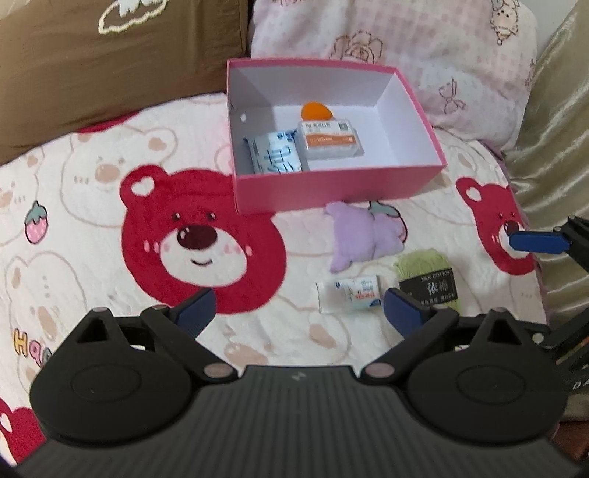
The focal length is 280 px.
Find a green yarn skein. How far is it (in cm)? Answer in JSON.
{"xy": [429, 279], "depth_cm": 30.7}
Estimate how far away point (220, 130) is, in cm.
41.6
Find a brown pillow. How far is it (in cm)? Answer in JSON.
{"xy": [103, 63], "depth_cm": 31.3}
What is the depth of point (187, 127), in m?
0.406
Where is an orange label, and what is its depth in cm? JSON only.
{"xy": [330, 138], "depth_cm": 40.5}
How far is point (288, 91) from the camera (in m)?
0.421
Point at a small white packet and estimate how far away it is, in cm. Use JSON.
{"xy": [350, 296], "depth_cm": 33.5}
